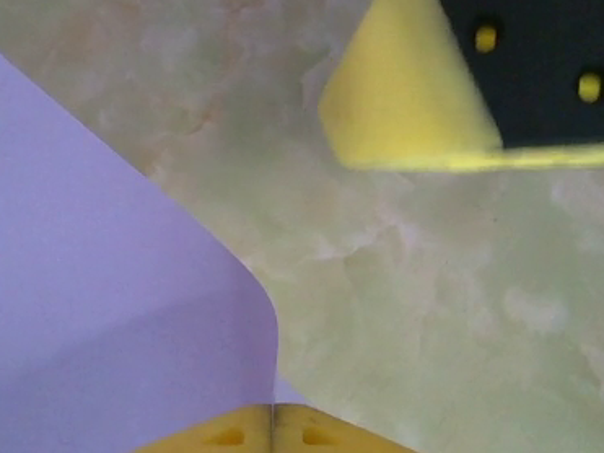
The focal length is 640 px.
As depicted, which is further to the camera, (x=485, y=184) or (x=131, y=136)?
(x=485, y=184)

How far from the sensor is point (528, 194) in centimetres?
22.7

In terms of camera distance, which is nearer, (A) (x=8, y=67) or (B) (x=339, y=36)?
(A) (x=8, y=67)

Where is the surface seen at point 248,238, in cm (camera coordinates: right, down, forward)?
(-1.5, 0.3, 17.3)

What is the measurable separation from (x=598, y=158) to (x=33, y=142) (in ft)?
0.412

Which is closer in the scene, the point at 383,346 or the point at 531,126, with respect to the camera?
the point at 531,126

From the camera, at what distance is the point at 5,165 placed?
150 millimetres

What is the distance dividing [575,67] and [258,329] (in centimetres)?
10.0

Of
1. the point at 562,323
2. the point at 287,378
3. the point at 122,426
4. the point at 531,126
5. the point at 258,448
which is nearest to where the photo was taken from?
the point at 258,448

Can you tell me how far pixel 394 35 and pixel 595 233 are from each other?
0.160 metres

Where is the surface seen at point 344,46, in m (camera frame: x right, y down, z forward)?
(0.014, -0.061, 0.214)

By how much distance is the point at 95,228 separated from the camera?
15.4 cm

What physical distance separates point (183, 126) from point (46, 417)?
0.083m

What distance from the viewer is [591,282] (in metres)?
0.225

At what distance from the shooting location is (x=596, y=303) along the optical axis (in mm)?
223

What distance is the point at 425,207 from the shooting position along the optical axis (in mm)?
204

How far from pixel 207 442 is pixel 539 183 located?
0.186m

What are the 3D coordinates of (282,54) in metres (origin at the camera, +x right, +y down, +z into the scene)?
(-0.006, -0.055, 0.201)

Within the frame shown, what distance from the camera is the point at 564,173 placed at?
0.786ft

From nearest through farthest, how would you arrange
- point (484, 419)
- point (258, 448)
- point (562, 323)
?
point (258, 448) < point (484, 419) < point (562, 323)

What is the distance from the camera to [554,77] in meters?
0.096

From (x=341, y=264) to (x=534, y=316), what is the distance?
0.230 feet

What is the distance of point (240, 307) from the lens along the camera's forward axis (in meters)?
0.165
